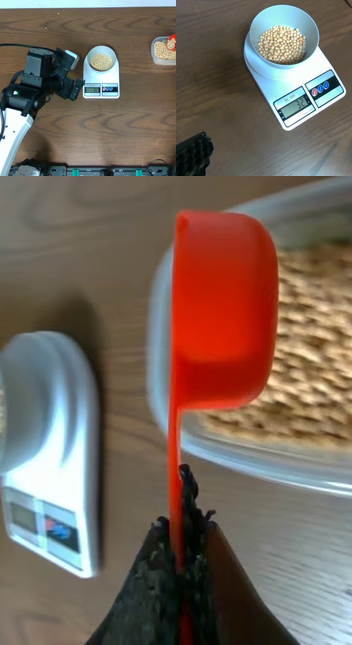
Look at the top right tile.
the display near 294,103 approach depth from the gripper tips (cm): 19
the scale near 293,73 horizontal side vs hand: right
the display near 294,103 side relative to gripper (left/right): right
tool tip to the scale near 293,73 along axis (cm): 22
